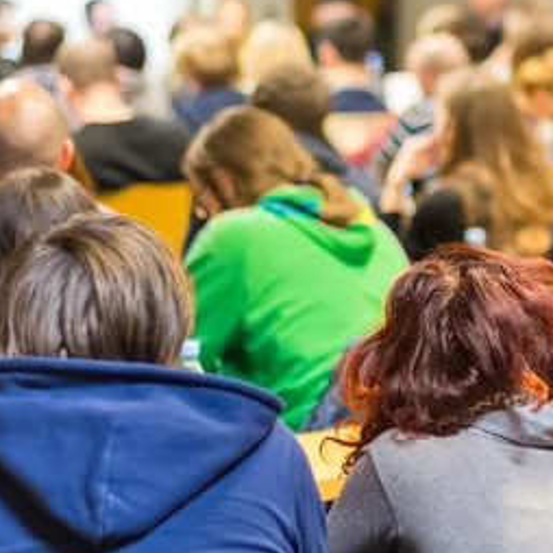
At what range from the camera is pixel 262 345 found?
15.6 feet

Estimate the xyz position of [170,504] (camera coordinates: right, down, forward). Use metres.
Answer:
(-0.12, 0.26, 2.48)

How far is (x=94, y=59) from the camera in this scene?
23.9 ft

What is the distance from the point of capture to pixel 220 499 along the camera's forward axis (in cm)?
255

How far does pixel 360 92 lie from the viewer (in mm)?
8889

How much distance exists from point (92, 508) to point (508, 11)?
10.2 meters

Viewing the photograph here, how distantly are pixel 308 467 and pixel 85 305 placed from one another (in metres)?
0.33

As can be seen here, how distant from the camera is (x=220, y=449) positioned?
253 centimetres

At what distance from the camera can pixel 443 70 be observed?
27.2ft

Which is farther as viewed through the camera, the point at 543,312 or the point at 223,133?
the point at 223,133

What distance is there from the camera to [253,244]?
4.73 metres

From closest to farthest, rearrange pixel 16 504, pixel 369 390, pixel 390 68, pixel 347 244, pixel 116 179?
pixel 16 504
pixel 369 390
pixel 347 244
pixel 116 179
pixel 390 68

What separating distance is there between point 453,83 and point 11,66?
3.93 metres

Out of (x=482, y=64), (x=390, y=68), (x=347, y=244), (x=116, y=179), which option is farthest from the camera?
(x=390, y=68)

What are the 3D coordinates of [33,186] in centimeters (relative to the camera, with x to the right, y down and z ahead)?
(-41, -15, 369)

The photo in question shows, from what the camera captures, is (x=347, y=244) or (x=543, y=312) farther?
(x=347, y=244)

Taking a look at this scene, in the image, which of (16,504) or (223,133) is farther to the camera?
(223,133)

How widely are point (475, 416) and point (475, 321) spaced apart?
0.13m

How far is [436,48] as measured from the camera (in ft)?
27.3

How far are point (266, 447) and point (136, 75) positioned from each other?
7.38 m

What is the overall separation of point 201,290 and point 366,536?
1.97 m

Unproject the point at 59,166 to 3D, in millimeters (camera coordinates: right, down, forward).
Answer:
(-504, -256, 5058)

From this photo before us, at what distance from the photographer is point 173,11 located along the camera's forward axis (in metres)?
12.6
